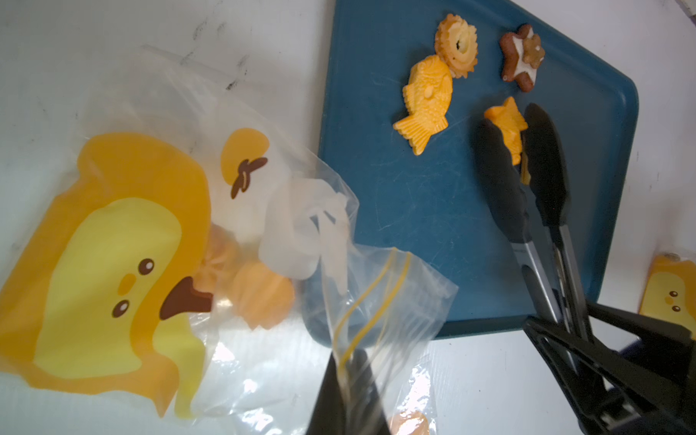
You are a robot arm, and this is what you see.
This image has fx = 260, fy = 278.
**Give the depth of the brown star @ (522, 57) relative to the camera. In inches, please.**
8.4 in

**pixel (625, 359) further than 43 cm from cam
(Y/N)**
N

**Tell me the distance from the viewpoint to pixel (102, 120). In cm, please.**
13.1 cm

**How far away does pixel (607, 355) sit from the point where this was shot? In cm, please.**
18.8 cm

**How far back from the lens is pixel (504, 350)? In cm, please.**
28.3 cm

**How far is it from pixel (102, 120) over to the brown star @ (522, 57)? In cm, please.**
29.4 cm

